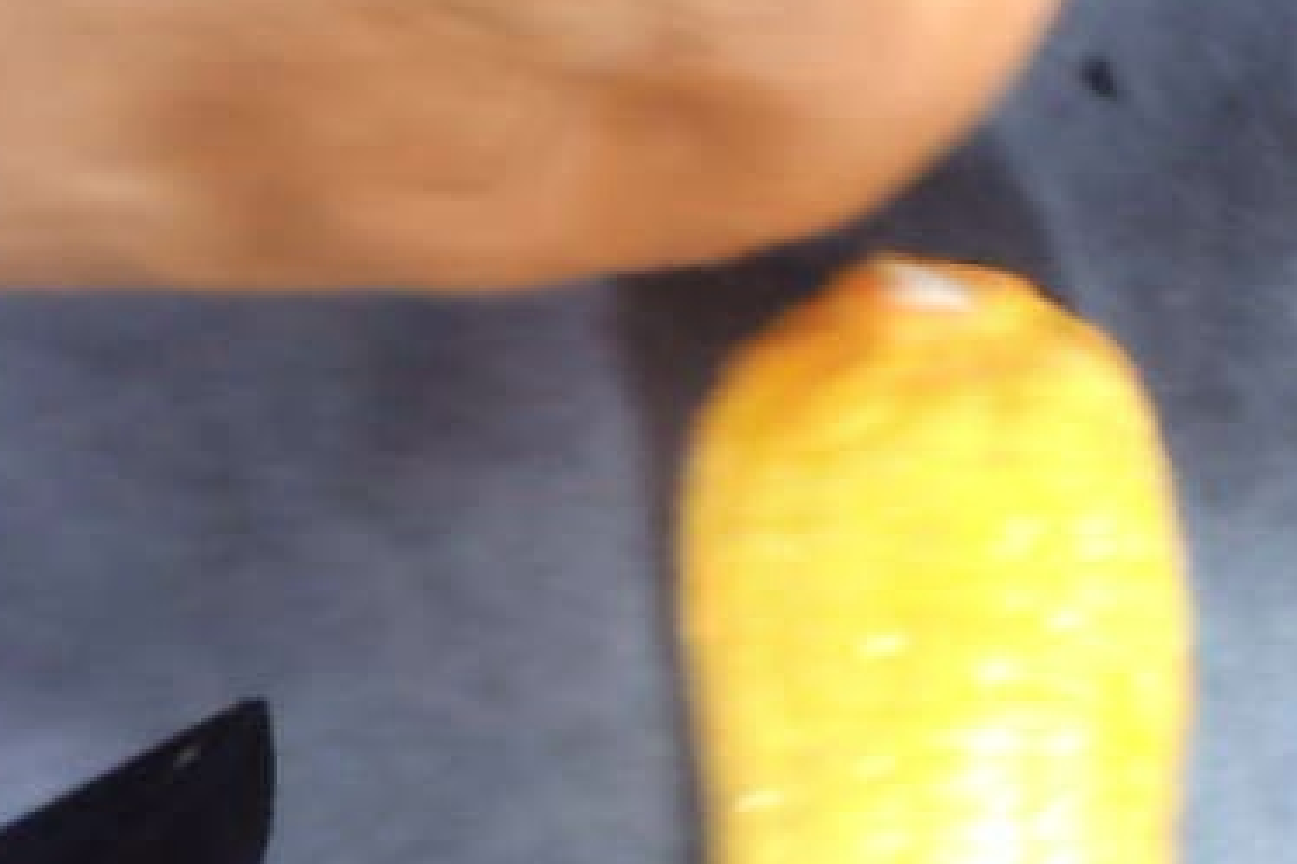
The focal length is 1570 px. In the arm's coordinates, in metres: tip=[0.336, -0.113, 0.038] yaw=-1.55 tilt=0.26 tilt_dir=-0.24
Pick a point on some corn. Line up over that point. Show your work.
Corn: at (941, 775)
Going straight down, the gripper lands at: (809, 744)
Gap right in the picture ≈ 0.009 m
Gap up in the picture ≈ 0.001 m
Picture right, in the arm's axes = (cos(yaw), sin(yaw)) = (cos(-1.55), sin(-1.55)) = (0.021, -1.000)
Picture up, in the arm's axes = (-sin(yaw), cos(yaw)) = (1.000, 0.021)
Move = gap right × picture right + gap up × picture up = 0.009 × (0.021, -1.000) + 0.001 × (1.000, 0.021) = (0.001, -0.009) m
Goal = tip + move = (0.336, -0.113) + (0.001, -0.009) = (0.337, -0.122) m
Distance to move = √(0.001² + (-0.009)²) = 0.009 m
Lined up to begin with (within 0.02 m)? 0.009 < 0.02, so yes
